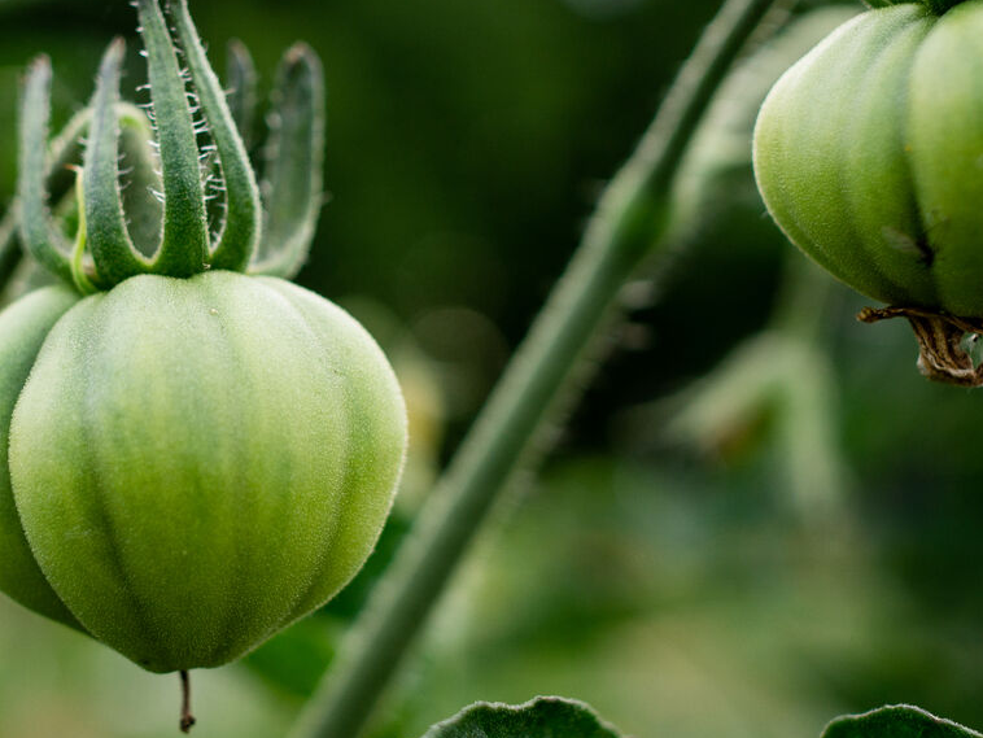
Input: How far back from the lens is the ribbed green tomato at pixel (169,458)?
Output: Approximately 6.3 inches.
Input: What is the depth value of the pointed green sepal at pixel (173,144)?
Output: Depth: 6.5 inches.
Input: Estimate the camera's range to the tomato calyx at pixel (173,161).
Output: The depth is 6.5 inches.
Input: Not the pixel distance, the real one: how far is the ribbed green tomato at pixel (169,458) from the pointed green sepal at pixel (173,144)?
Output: Just about 1.0 inches.
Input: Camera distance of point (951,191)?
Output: 6.1 inches or so.
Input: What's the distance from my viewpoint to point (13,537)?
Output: 6.6 inches, roughly.
